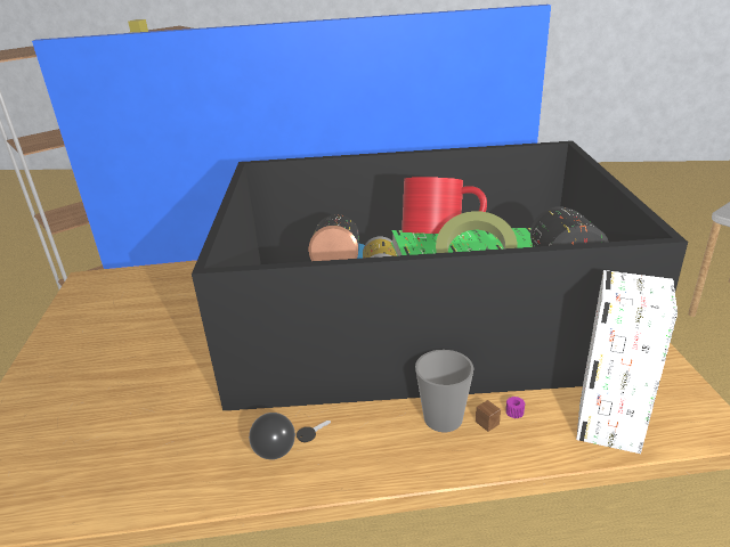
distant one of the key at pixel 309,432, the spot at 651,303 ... The key at pixel 309,432
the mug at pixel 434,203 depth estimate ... 82.6 cm
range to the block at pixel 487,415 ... 74.5 cm
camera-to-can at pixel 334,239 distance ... 86.7 cm
